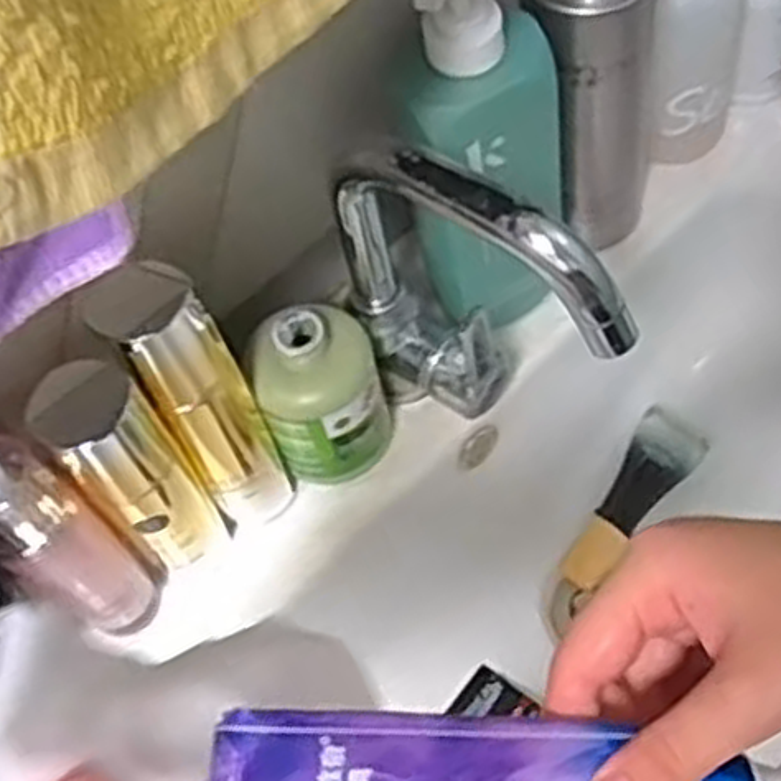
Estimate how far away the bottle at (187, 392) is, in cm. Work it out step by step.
Opposite edges: (110, 272), (285, 510)
True span ≈ 15.1 cm
Span in pixels = √((285 − 110)² + (510 − 272)²) = 295 px
Focal length ≈ 1120 px
Depth = focal length × true span / span in pixels = 1120 × 15.1 / 295 = 57.3 cm
